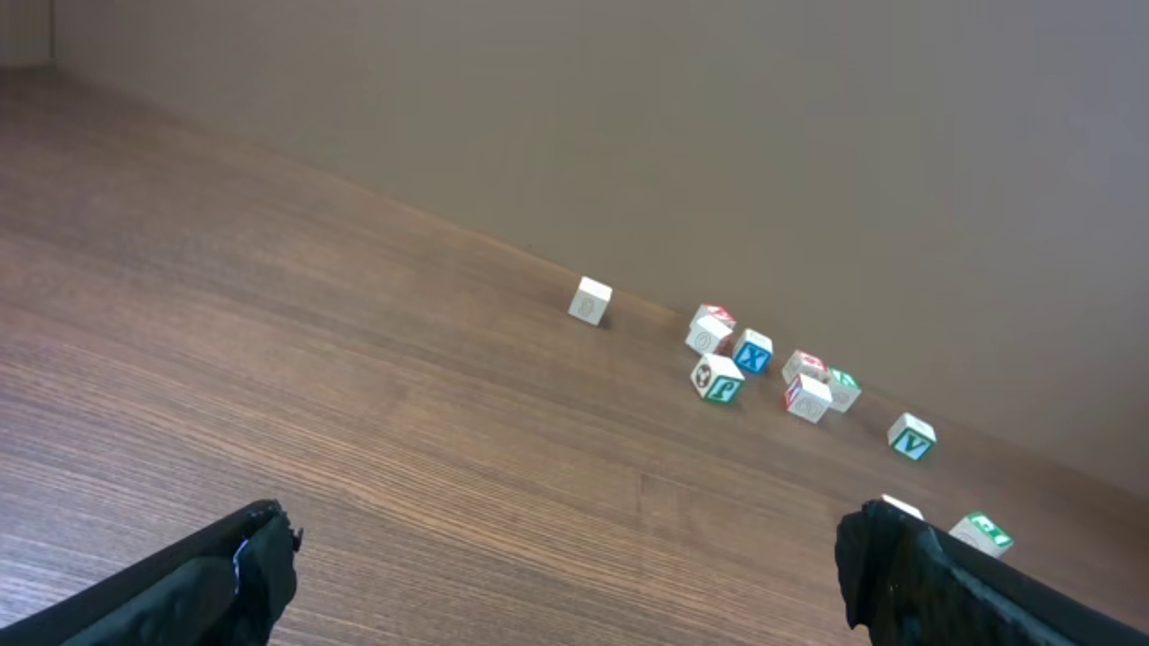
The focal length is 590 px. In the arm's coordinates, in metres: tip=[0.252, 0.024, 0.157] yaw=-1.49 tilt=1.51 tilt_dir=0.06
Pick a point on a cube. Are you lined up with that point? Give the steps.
Cube: at (715, 377)
Going straight down, the gripper lands: below the picture
Offset right in the picture ≈ 0.187 m
Offset up in the picture ≈ 0.346 m
Picture right, in the arm's axes = (cos(yaw), sin(yaw)) = (cos(-1.49), sin(-1.49)) = (0.081, -0.997)
Picture up, in the arm's axes = (-sin(yaw), cos(yaw)) = (0.997, 0.081)
Move = offset right × picture right + offset up × picture up = 0.187 × (0.081, -0.997) + 0.346 × (0.997, 0.081) = (0.360, -0.158) m
Goal = tip + move = (0.252, 0.024) + (0.360, -0.158) = (0.612, -0.134) m
Length of the move = √(0.360² + (-0.158)²) = 0.393 m
Lined up (within 0.02 m)? 0.393 ≥ 0.02, so no
